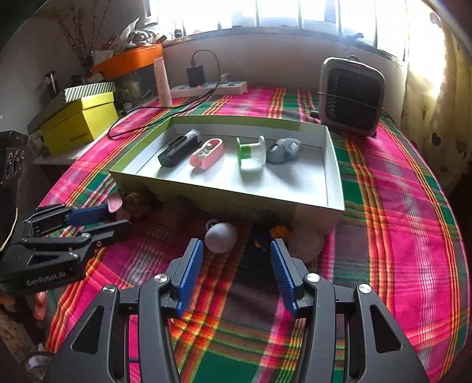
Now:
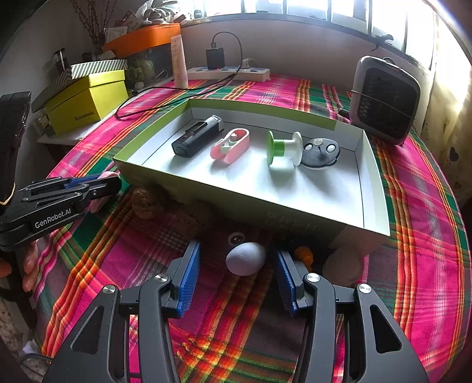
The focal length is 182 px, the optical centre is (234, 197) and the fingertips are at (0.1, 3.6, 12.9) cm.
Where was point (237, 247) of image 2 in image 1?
[212, 228]
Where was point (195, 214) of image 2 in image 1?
[178, 210]
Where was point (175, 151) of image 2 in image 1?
[161, 163]
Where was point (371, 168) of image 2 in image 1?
[331, 158]
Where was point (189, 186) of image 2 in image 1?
[174, 188]
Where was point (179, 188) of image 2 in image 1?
[165, 190]
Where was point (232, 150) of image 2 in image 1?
[207, 157]
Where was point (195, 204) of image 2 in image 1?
[178, 201]
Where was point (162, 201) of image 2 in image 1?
[150, 201]
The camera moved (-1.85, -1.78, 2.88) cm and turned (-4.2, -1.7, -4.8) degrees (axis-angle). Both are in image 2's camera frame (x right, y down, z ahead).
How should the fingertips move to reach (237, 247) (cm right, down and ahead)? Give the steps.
Match in image 1: (212, 228)
Lens distortion: small
Without the rotation = (212, 228) rotated by (4.2, 1.7, 4.8) degrees = (216, 213)
Disparity in y = 213 − 247 = -34 px
Pixels from centre = 213 − 197 = 16 px
Depth = (focal length × move down − pixels from centre × move ahead) / disparity = (182 × (-1.78) − 16 × 2.88) / (-34) = (-323.96 − 46.08) / (-34) = -370.04 / (-34) = 10.9 cm
Right of the camera = (x − centre x) × depth / focal length = (237 − 234) × 10.9 / 182 = 0.2 cm
Down from the camera = (y − centre y) × depth / focal length = (247 − 197) × 10.9 / 182 = 3.0 cm
From the fingertips = (right, down, depth) − fingertips = (0.2, 3.0, 10.9) − (0.1, 3.6, 12.9) = (0.1, -0.6, -2.0) cm
Between the fingers? maybe
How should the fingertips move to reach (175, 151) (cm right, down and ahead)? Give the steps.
Match in image 1: (161, 163)
Lens distortion: small
Without the rotation = (161, 163) rotated by (4.2, 1.7, 4.8) degrees = (170, 144)
Disparity in y = 144 − 151 = -7 px, too small to triangulate
Estimated depth ≈ 19.0 cm
Right of the camera ≈ -6.5 cm
Down from the camera ≈ -5.1 cm
From the fingertips = (right, down, depth) − fingertips = (-6.5, -5.1, 19.0) − (0.1, 3.6, 12.9) = (-6.6, -8.7, 6.1) cm
Between the fingers? no
